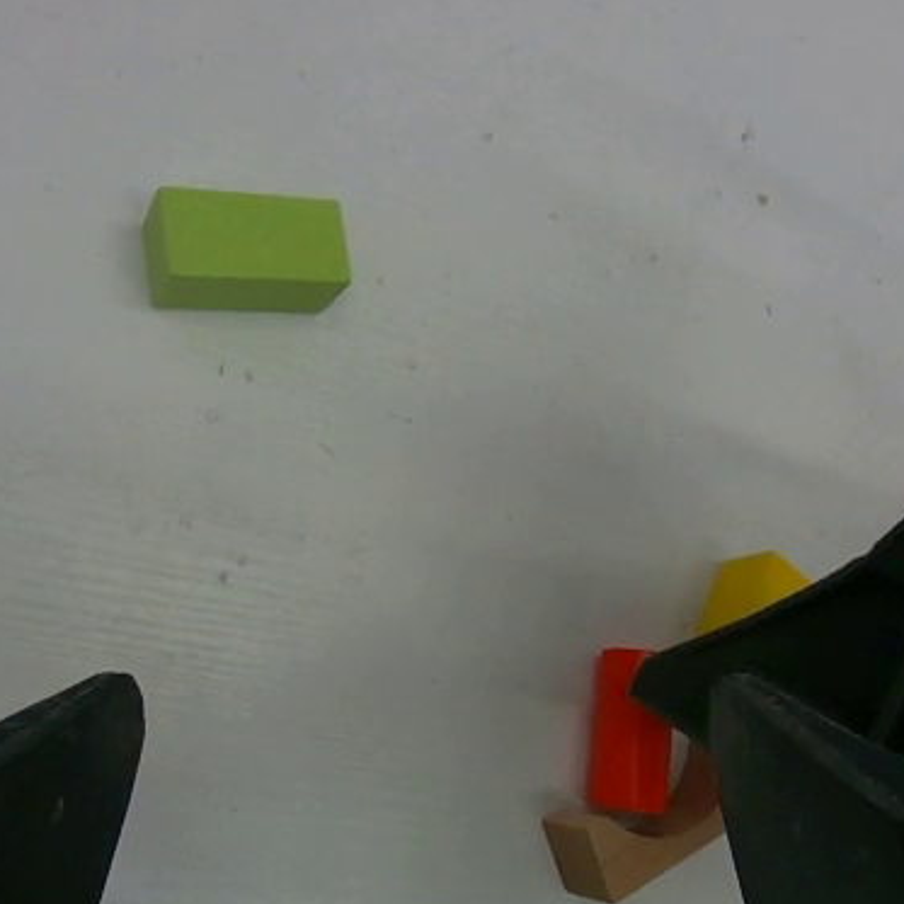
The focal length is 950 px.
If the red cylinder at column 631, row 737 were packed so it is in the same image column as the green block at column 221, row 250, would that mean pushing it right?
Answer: no
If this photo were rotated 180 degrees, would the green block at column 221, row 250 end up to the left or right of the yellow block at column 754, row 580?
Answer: right
